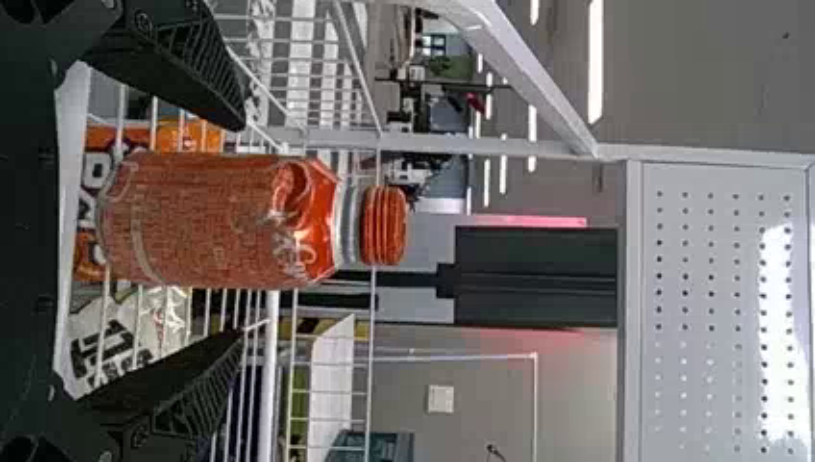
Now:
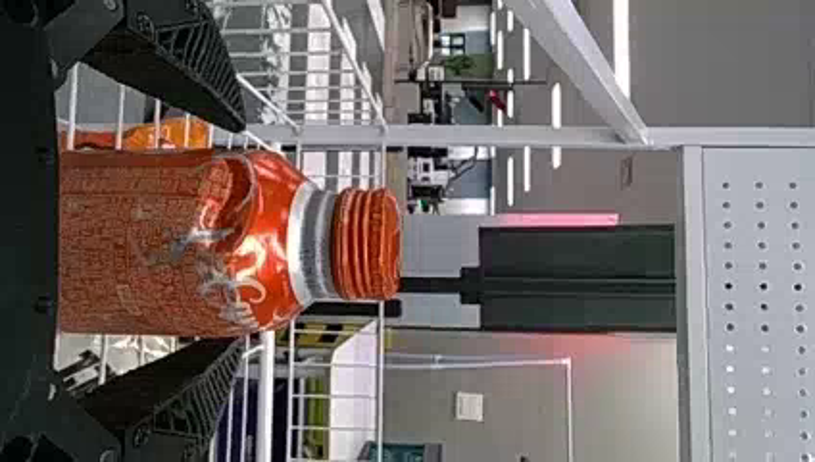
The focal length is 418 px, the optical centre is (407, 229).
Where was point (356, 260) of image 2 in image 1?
[378, 236]
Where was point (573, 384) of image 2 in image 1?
[539, 376]
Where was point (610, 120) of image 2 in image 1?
[564, 137]
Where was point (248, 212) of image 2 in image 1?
[307, 201]
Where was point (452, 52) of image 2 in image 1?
[433, 53]
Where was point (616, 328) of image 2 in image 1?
[579, 323]
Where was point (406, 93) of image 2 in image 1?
[386, 91]
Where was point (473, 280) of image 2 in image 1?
[449, 275]
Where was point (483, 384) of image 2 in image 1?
[454, 377]
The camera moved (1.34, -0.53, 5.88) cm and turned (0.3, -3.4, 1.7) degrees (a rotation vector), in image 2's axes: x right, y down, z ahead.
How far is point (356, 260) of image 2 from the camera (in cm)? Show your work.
In image 1: (378, 236)
Lens distortion: small
Corrected for the turn = (378, 236) rotated by (-0.3, 3.4, -1.7) degrees = (403, 239)
Shift in x = 403 − 356 = 47 px
Pixels from centre = 403 − 407 = -4 px
Depth = (focal length × move right − pixels from centre × move ahead) / shift = (418 × 1.34 − (-4) × 5.88) / 47 = (560.12 − (-23.52)) / 47 = 583.64 / 47 = 12.4 cm
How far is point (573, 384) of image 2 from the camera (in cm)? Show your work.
In image 1: (539, 376)
Lens distortion: small
Corrected for the turn = (539, 376) rotated by (-0.3, 3.4, -1.7) degrees = (572, 377)
Shift in y = 377 − 384 = -7 px, too small to triangulate
Depth ≈ 187.4 cm
